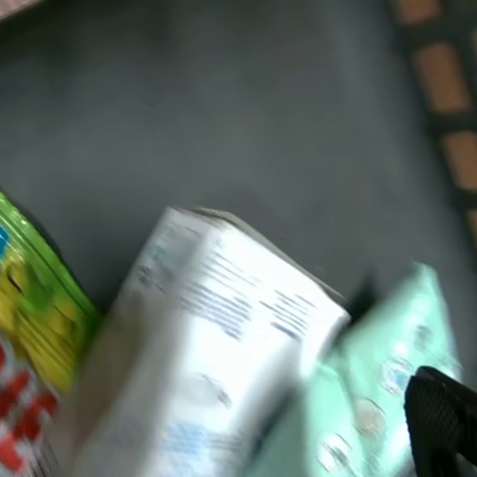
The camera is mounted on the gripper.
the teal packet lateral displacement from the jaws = 4.7cm right.
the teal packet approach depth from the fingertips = 3.0cm.
